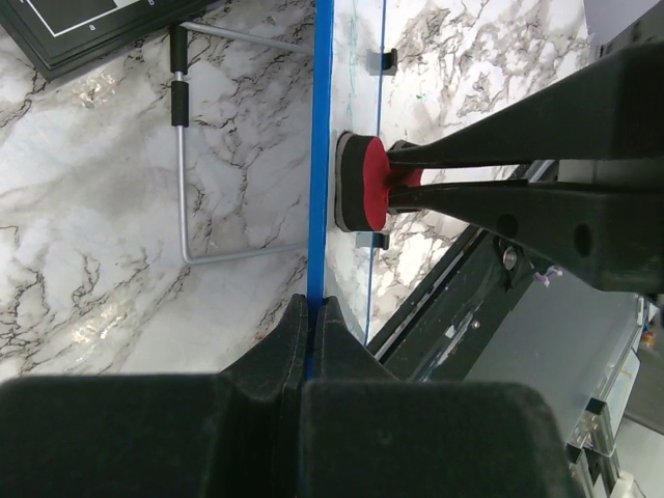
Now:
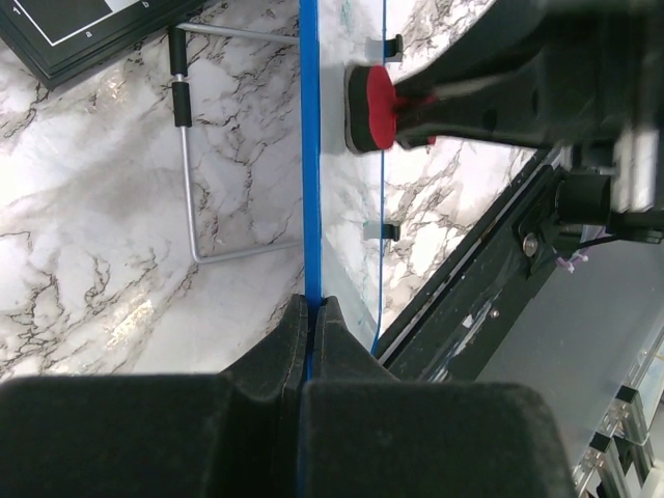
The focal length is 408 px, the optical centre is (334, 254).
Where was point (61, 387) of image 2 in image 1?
on the gripper
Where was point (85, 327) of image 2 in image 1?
[71, 328]
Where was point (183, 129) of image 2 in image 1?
[179, 128]
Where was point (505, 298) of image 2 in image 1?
[486, 309]
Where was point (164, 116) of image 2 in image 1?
[162, 115]
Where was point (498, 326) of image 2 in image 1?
[479, 337]
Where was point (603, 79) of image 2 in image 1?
moved
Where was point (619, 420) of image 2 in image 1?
[589, 432]
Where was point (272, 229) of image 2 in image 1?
[265, 234]
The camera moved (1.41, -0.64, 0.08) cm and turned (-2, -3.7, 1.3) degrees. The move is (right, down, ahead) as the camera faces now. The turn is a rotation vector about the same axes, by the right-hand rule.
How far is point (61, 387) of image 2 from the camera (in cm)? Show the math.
Match in image 1: it moves with the camera, so can't triangulate
Depth by eye ≈ 3.4 cm
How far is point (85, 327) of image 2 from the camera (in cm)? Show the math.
Match in image 1: (71, 328)
Lens distortion: small
Without the rotation = (71, 328) rotated by (2, 3.7, -1.3) degrees = (110, 316)
Disparity in x = 110 - 85 = 25 px
Pixels from centre = 110 - 334 = -224 px
Depth = (focal length * move right - pixels from centre * move ahead) / disparity = (408 * 1.41 - (-224) * 0.08) / 25 = (575.28 - (-17.92)) / 25 = 593.2 / 25 = 23.7 cm
